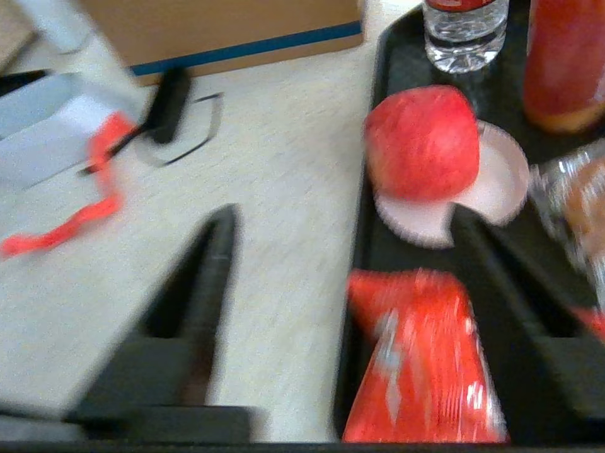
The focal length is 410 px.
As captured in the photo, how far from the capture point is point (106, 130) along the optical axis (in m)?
0.435

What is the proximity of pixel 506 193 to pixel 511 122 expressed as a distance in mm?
74

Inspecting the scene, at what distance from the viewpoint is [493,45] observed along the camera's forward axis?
0.333 meters

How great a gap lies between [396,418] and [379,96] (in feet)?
0.857

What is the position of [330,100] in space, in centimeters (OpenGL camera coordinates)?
(2.7, 11.9, -38.7)

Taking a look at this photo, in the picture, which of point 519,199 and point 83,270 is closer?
point 519,199

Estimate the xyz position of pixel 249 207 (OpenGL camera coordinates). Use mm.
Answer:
(-45, 16, -351)

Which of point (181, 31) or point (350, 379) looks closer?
point (350, 379)

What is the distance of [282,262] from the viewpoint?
1.032ft

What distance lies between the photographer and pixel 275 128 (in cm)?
39.0

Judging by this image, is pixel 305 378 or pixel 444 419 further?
pixel 305 378

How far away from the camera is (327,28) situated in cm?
40.0

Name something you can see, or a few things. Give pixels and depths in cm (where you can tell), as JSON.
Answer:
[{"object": "red strip", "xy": [77, 214], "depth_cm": 39.1}, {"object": "clear water bottle", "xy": [464, 34]}, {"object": "red shiny packet", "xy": [416, 358], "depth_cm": 20.9}, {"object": "pale round paper cup", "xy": [498, 183], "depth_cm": 28.4}, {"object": "red apple", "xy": [422, 141], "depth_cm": 24.1}, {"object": "pale tabletop", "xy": [284, 145], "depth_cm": 37.5}]

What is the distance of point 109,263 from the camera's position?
0.368 meters

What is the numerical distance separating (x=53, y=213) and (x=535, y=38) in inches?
17.86

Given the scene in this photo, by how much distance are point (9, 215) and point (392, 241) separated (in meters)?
0.414

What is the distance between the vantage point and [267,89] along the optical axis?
1.385ft

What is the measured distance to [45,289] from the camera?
0.376 m
